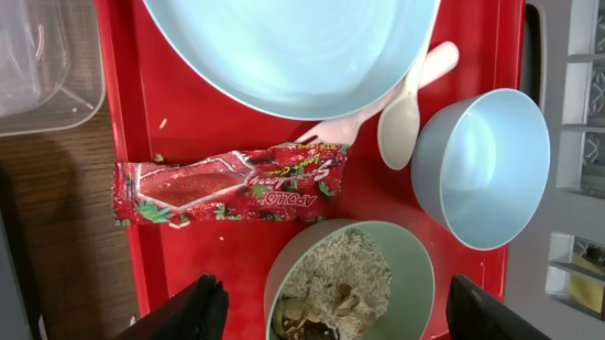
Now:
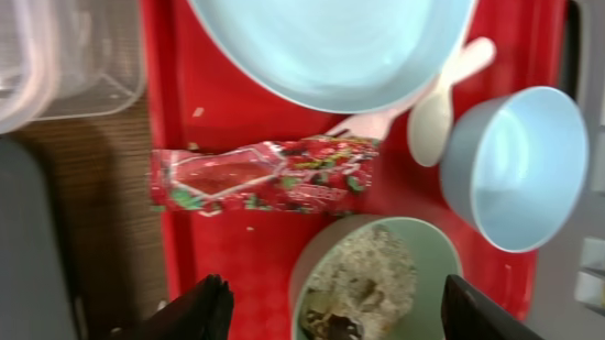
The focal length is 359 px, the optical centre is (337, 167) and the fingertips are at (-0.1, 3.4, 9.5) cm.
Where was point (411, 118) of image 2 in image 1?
[380, 122]
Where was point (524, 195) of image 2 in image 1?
[492, 194]
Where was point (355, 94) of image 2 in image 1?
[323, 100]
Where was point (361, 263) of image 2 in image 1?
[335, 268]
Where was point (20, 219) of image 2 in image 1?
out of view
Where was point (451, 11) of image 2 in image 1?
[416, 14]
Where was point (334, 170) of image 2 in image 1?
[305, 176]
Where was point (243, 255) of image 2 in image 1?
[215, 266]
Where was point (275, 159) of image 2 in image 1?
[243, 169]
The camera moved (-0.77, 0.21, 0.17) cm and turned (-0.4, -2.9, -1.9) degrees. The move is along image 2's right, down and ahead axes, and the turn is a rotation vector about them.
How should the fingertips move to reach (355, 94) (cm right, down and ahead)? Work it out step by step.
In image 1: (323, 100)
Lens distortion: small
Without the rotation = (323, 100) rotated by (0.4, 2.9, 1.9) degrees = (343, 97)
Parallax in x = 343 - 355 = -12 px
Pixels from centre = 343 - 337 = 6 px
Depth = (focal length * move right - pixels from centre * move ahead) / parallax = (359 * (-0.77) - 6 * 0.17) / (-12) = (-276.43 - 1.02) / (-12) = -277.45 / (-12) = 23.1 cm
Right of the camera = (x - centre x) * depth / focal length = (355 - 337) * 23.1 / 359 = 1.2 cm
Down from the camera = (y - centre y) * depth / focal length = (94 - 167) * 23.1 / 359 = -4.7 cm
From the fingertips = (right, down, depth) - fingertips = (1.2, -4.7, 23.1) - (-0.1, 3.4, 9.5) = (1.3, -8.1, 13.6) cm
Between the fingers? no
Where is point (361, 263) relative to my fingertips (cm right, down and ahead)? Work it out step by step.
In image 1: (335, 268)
Lens distortion: small
Without the rotation = (335, 268) rotated by (0.4, 2.9, 1.9) degrees = (350, 266)
Parallax in x = 350 - 361 = -11 px
Pixels from centre = 350 - 337 = 13 px
Depth = (focal length * move right - pixels from centre * move ahead) / parallax = (359 * (-0.77) - 13 * 0.17) / (-11) = (-276.43 - 2.21) / (-11) = -278.64 / (-11) = 25.3 cm
Right of the camera = (x - centre x) * depth / focal length = (361 - 337) * 25.3 / 359 = 1.7 cm
Down from the camera = (y - centre y) * depth / focal length = (263 - 167) * 25.3 / 359 = 6.8 cm
From the fingertips = (right, down, depth) - fingertips = (1.7, 6.8, 25.3) - (-0.1, 3.4, 9.5) = (1.8, 3.4, 15.8) cm
Between the fingers? no
